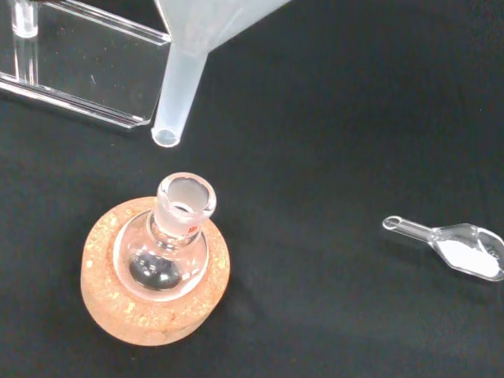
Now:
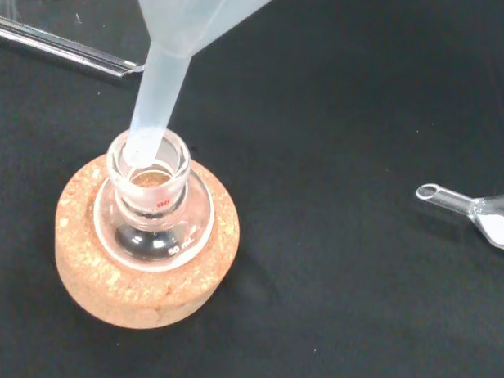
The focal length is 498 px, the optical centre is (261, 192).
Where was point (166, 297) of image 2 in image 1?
[171, 322]
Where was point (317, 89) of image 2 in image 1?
[299, 131]
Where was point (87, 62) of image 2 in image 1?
[101, 117]
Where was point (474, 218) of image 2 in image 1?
[434, 245]
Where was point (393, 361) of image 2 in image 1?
[359, 368]
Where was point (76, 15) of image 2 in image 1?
[91, 76]
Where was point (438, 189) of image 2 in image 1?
[400, 220]
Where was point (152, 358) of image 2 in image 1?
[160, 370]
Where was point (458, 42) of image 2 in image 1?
[428, 79]
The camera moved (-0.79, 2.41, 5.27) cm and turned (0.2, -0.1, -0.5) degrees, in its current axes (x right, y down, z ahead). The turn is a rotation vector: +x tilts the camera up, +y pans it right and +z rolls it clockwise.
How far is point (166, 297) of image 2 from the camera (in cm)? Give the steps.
In image 1: (171, 322)
Lens distortion: small
Without the rotation = (171, 322) rotated by (-0.2, 0.1, 0.5) degrees = (171, 323)
Parallax in y = 323 - 297 = 26 px
Pixels from centre = 323 - 192 = 131 px
Depth = (focal length * move down - pixels from centre * move ahead) / parallax = (498 * 2.41 - 131 * 5.27) / 26 = (1200.18 - 690.37) / 26 = 509.81 / 26 = 19.6 cm
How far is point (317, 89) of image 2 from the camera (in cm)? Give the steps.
In image 1: (299, 131)
Lens distortion: small
Without the rotation = (299, 131) rotated by (-0.2, 0.1, 0.5) degrees = (300, 133)
Parallax in y = 133 - 89 = 44 px
Pixels from centre = 133 - 192 = -59 px
Depth = (focal length * move down - pixels from centre * move ahead) / parallax = (498 * 2.41 - (-59) * 5.27) / 44 = (1200.18 - (-310.93)) / 44 = 1511.11 / 44 = 34.3 cm
